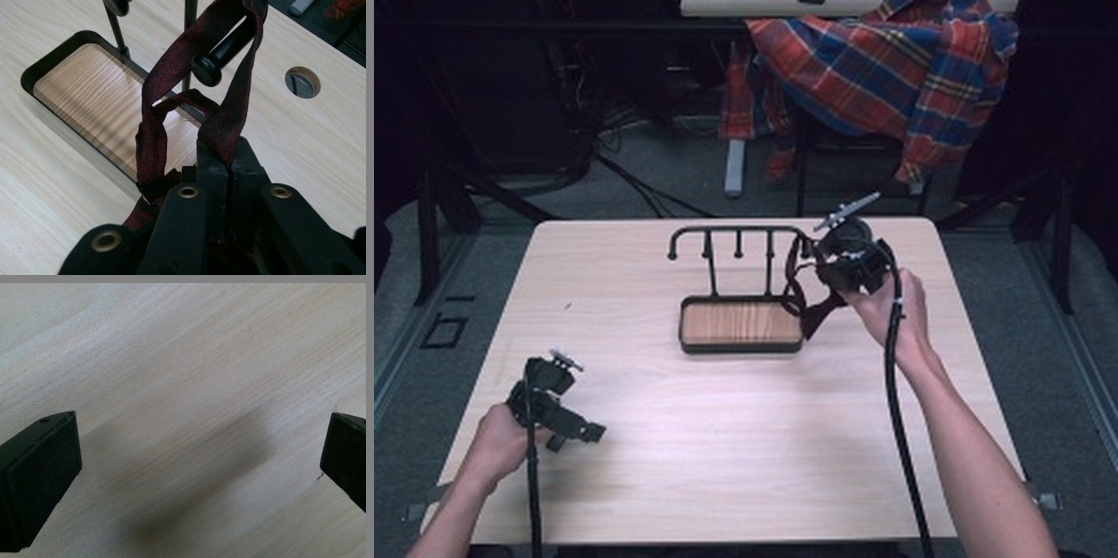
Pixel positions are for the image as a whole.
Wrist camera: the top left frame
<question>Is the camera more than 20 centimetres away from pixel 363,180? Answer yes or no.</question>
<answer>yes</answer>
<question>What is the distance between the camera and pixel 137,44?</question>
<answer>around 32.3 centimetres</answer>
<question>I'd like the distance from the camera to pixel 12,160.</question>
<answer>around 26.5 centimetres</answer>
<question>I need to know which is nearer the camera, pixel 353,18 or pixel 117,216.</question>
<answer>pixel 117,216</answer>
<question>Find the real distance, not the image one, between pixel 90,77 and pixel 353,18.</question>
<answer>around 113.8 centimetres</answer>
